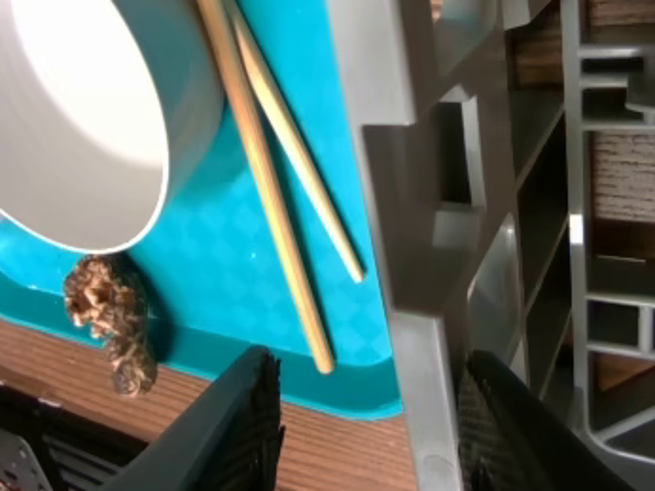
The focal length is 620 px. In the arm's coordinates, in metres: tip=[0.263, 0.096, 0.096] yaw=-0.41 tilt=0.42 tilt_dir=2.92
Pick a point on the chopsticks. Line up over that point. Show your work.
Chopsticks: pixel (241, 86)
Going straight down, the gripper lands at: (507, 127)
Error right in the image ≈ -0.085 m
Error up in the image ≈ 0.000 m
Image right, in the arm's axes = (cos(yaw), sin(yaw)) = (cos(-0.41), sin(-0.41)) = (0.917, -0.399)
Image up, in the arm's axes = (-sin(yaw), cos(yaw)) = (0.399, 0.917)
Move = error right · image right + error up · image up = -0.085 · (0.917, -0.399) + 0.000 · (0.399, 0.917) = (-0.078, 0.034) m
Target = tip + move = (0.263, 0.096) + (-0.078, 0.034) = (0.185, 0.130) m
Distance to move = √((-0.078)² + 0.034²) = 0.085 m
Lined up before moving (within 0.02 m)? 0.085 ≥ 0.02, so no
